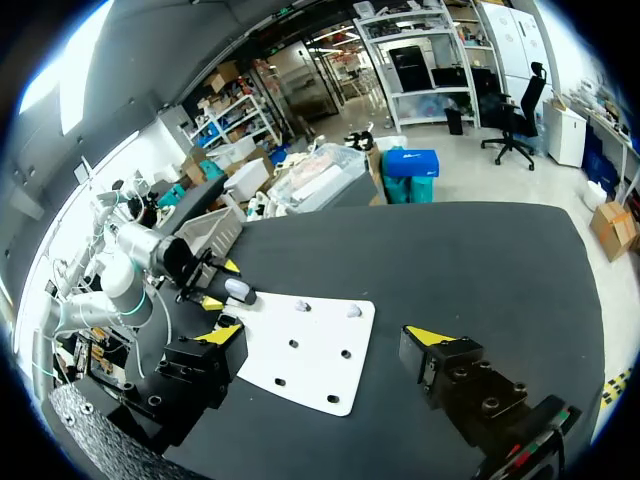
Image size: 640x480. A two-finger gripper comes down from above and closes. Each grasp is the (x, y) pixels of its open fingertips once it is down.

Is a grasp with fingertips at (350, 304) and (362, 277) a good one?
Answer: No

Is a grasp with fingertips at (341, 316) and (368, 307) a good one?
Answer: No

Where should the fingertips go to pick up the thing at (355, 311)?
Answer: [[350, 322], [358, 301]]

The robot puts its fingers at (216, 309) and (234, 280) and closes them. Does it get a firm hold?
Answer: No

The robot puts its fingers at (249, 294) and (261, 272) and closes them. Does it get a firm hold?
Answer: No

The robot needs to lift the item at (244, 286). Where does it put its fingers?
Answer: [[237, 305], [249, 283]]

